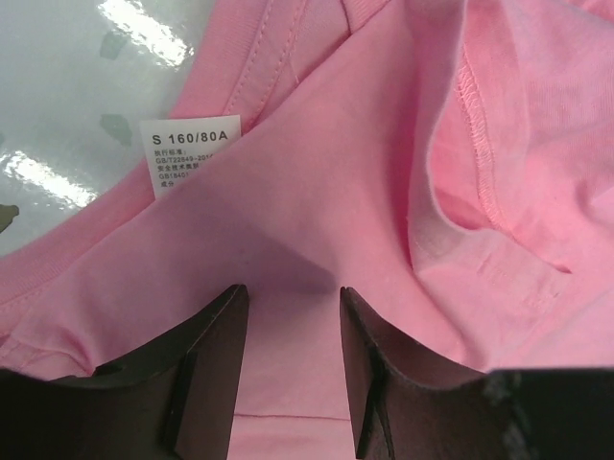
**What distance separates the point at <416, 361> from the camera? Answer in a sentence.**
In camera coordinates, the point at <416, 361> has a depth of 3.0 in.

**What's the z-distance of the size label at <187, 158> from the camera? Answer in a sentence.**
Looking through the camera, the size label at <187, 158> is about 4.7 in away.

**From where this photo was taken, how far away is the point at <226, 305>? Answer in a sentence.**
From the lens, the point at <226, 305> is about 4.7 in away.

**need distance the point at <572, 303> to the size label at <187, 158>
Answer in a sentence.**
The real-world distance between the point at <572, 303> and the size label at <187, 158> is approximately 8.7 in.

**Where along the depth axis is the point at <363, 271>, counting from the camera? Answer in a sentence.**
Measured from the camera, the point at <363, 271> is 6.3 in away.

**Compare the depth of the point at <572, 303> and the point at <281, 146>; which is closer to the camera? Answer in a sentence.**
Of the point at <572, 303> and the point at <281, 146>, the lower depth value goes to the point at <281, 146>.

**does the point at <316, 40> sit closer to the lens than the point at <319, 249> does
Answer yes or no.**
Yes.

